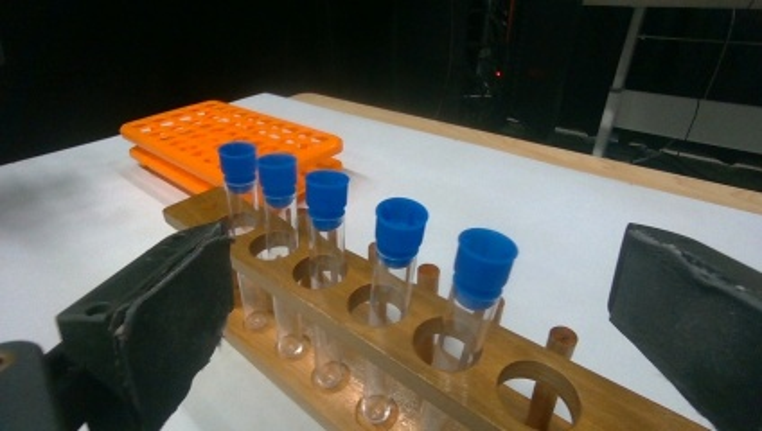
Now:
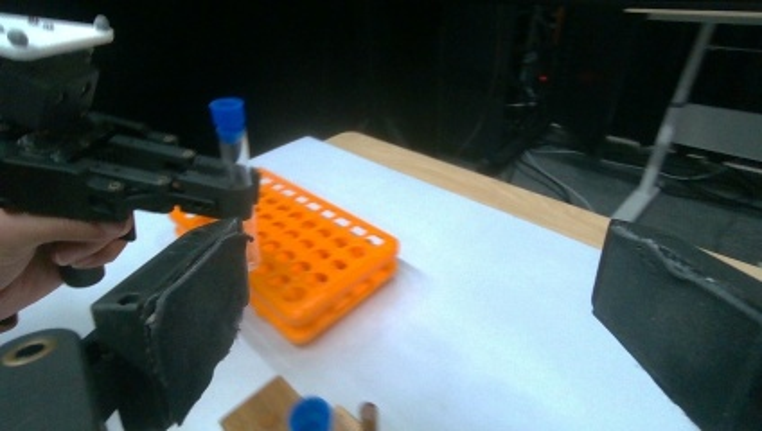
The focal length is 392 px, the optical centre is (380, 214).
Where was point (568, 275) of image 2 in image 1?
[500, 174]
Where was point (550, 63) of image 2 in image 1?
[504, 59]
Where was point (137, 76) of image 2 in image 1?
[92, 48]
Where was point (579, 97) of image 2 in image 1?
[531, 89]
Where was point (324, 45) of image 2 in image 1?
[285, 34]
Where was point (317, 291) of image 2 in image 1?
hidden
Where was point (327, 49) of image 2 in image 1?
[289, 38]
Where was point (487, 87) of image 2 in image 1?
[444, 75]
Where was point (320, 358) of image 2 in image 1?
hidden
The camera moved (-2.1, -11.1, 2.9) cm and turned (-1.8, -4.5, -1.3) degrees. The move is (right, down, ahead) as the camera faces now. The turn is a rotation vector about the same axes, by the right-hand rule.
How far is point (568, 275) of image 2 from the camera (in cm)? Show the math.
In image 1: (500, 174)
Lens distortion: small
With the camera's turn undone = (500, 174) rotated by (1.8, 4.5, 1.3) degrees = (536, 163)
Shift in y = 163 - 275 = -112 px
Pixels from centre = 163 - 214 = -51 px
Depth = (focal length × move down - pixels from centre × move ahead) / shift = (392 × (-11.1) - (-51) × 2.9) / (-112) = (-4351.2 - (-147.9)) / (-112) = -4203.3 / (-112) = 37.5 cm
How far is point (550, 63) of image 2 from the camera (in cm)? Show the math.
In image 1: (504, 59)
Lens distortion: small
With the camera's turn undone = (504, 59) rotated by (1.8, 4.5, 1.3) degrees = (545, 43)
Shift in y = 43 - 63 = -20 px
Pixels from centre = 43 - 214 = -171 px
Depth = (focal length × move down - pixels from centre × move ahead) / shift = (392 × (-11.1) - (-171) × 2.9) / (-20) = (-4351.2 - (-495.9)) / (-20) = -3855.3 / (-20) = 192.8 cm
